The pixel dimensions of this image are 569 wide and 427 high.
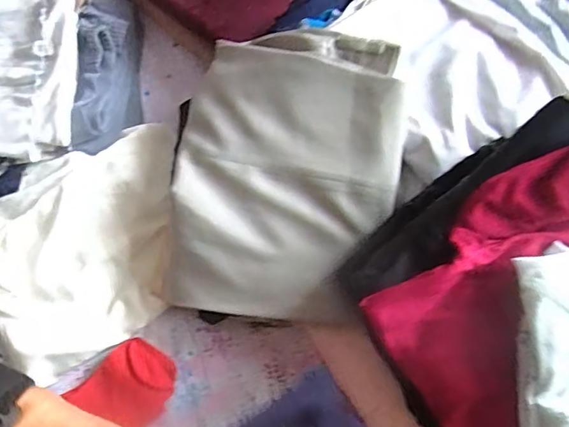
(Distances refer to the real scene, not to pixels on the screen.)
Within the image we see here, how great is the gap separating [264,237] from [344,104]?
0.553 ft

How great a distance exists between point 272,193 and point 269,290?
0.11 metres

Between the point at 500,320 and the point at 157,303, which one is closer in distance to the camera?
the point at 500,320

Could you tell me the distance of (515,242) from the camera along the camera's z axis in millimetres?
419

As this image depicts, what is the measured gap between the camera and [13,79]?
0.63m

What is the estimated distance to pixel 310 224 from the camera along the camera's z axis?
0.55 meters

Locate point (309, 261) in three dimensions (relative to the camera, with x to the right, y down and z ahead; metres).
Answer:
(0.026, 0.051, 0.530)

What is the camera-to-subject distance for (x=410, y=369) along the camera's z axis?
43.8 centimetres

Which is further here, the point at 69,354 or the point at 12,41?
the point at 12,41

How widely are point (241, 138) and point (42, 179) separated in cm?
27.4

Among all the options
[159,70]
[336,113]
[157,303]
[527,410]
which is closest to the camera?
[527,410]

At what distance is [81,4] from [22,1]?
0.07 metres

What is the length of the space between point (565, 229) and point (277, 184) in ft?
0.93

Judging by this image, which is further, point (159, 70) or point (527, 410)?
point (159, 70)

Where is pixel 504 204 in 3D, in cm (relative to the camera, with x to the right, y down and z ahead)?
(18.5, -0.8, 42.1)

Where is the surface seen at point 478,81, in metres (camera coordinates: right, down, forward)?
(0.225, -0.153, 0.578)

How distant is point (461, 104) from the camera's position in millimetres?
571

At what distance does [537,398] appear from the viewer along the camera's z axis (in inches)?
15.98

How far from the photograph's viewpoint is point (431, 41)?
60.6 cm

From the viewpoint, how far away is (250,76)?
1.893ft

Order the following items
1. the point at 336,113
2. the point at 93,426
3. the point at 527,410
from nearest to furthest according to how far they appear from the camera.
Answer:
1. the point at 93,426
2. the point at 527,410
3. the point at 336,113

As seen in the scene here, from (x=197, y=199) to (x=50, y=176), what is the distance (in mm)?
220

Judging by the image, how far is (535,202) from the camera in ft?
1.37
